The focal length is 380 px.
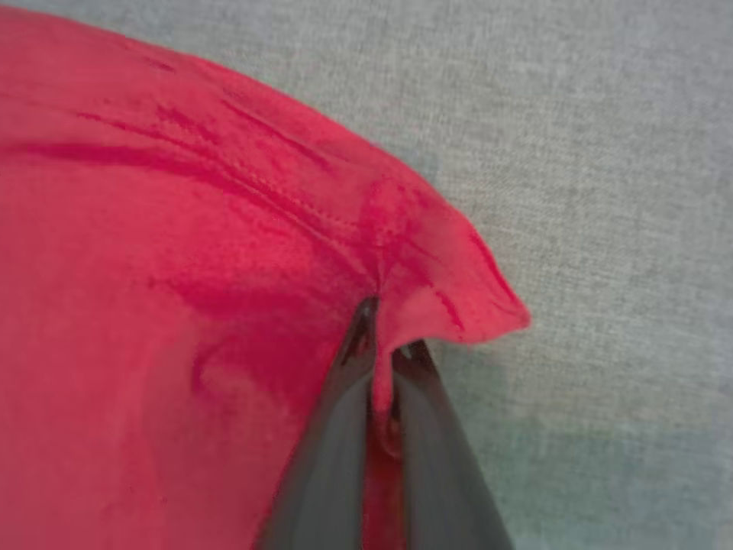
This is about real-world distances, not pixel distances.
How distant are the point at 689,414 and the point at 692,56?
0.255 ft

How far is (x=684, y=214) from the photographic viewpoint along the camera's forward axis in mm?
78

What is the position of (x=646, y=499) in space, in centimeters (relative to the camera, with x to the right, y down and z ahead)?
(6.5, 5.2, 8.3)

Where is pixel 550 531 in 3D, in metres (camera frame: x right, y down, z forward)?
(0.043, 0.060, 0.086)

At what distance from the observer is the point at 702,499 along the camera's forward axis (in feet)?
0.269

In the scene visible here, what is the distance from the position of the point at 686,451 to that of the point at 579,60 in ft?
0.297

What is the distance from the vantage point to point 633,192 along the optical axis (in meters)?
0.079

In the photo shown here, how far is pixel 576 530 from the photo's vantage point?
3.34 inches

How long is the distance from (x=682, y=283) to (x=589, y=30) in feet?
0.191

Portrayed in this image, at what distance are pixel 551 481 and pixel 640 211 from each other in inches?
2.53

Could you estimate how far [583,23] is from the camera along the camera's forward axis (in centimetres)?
7.9

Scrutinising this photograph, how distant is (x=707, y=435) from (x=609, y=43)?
89 millimetres

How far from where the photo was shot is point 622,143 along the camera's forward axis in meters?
0.078

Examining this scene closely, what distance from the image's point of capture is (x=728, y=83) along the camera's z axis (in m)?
0.074

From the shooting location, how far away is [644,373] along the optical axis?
0.268 feet

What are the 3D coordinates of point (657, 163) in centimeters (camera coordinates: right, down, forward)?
(6.2, -2.4, 7.7)

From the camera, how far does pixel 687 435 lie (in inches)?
3.20
